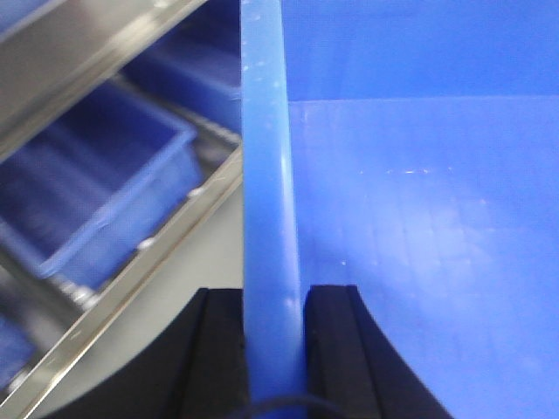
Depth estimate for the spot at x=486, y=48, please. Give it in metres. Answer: Looks like 0.302 metres.
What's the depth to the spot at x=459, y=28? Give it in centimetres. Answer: I'd estimate 28.8 centimetres.
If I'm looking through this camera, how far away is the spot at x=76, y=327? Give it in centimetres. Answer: About 83.7 centimetres from the camera.
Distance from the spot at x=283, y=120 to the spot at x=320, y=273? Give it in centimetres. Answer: It comes to 17.8 centimetres.
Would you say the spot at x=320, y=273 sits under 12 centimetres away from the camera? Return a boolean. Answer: false
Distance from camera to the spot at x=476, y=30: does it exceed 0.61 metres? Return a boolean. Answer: false
